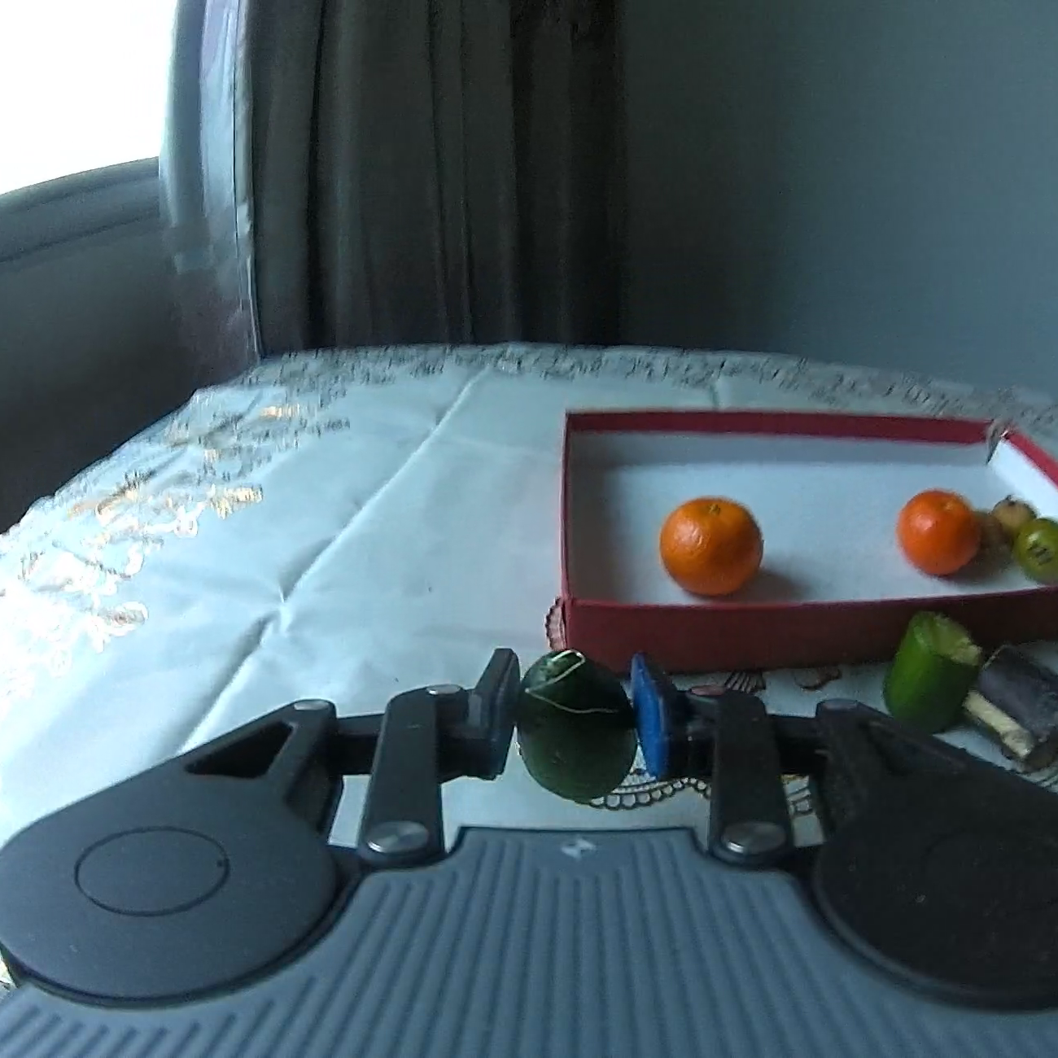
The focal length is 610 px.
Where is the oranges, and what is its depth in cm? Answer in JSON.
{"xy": [710, 545], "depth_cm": 23.8}
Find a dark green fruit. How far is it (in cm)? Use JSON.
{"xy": [576, 728], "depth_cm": 12.2}
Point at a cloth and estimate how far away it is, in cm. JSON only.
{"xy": [268, 570], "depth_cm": 26.9}
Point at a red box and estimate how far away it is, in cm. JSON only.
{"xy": [838, 631], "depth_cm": 20.3}
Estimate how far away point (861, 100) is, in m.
0.832
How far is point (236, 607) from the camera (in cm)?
24.4
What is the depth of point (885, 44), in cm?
74.8
